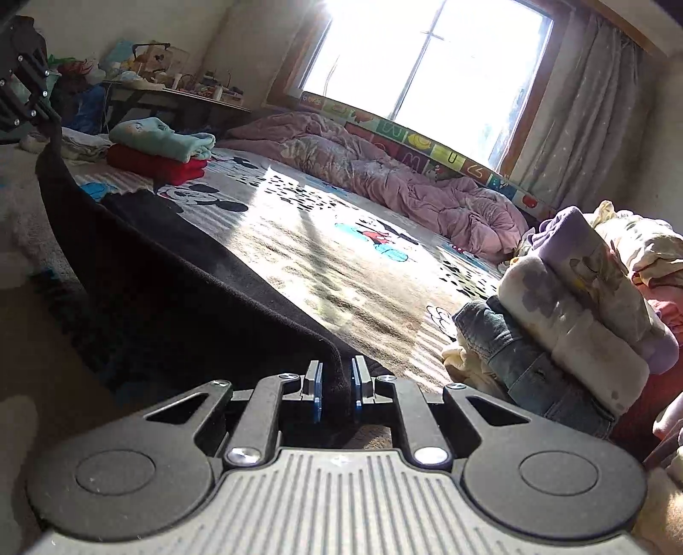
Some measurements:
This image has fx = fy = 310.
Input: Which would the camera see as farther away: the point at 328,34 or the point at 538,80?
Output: the point at 328,34
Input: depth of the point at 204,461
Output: 0.05 meters
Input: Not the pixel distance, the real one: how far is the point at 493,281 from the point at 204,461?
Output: 1.06 meters
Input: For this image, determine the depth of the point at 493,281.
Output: 0.96 meters
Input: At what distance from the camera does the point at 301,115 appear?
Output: 1.60 meters
